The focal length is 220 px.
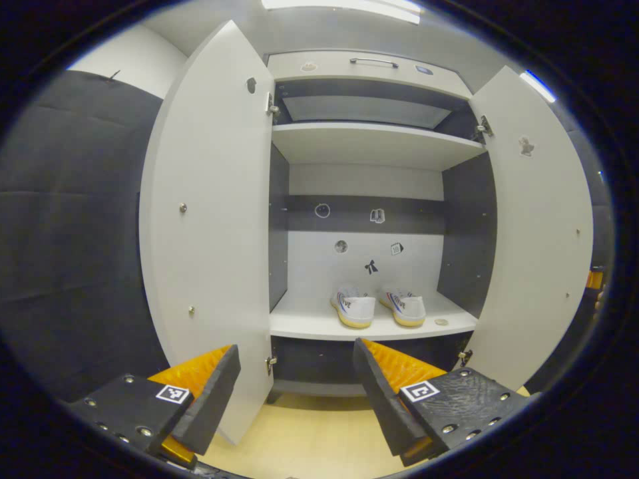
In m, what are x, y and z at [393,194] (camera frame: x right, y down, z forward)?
(0.184, -0.125, 0.495)

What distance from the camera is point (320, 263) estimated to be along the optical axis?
523 millimetres

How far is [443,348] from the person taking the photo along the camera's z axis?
368 mm

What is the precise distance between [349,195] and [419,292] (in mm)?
341

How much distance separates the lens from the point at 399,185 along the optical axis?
1.600ft

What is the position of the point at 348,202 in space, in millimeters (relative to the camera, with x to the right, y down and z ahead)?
(70, -100, 498)

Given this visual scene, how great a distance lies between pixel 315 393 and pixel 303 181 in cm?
54.5

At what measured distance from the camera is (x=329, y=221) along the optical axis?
0.509 metres

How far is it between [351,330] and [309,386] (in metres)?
0.199

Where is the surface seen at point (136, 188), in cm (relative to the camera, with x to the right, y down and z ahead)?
(-71.1, -23.7, 58.0)

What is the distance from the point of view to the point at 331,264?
0.520 metres

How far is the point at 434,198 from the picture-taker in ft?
1.572

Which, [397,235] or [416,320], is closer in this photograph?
[416,320]

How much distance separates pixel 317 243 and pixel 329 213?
8.7cm

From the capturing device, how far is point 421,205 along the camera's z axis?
485 millimetres

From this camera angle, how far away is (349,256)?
0.515 m

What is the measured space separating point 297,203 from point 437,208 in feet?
1.176

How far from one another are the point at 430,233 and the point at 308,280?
343 millimetres

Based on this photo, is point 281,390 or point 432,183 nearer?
point 281,390

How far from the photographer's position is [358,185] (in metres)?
0.498

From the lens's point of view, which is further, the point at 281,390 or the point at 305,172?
the point at 305,172
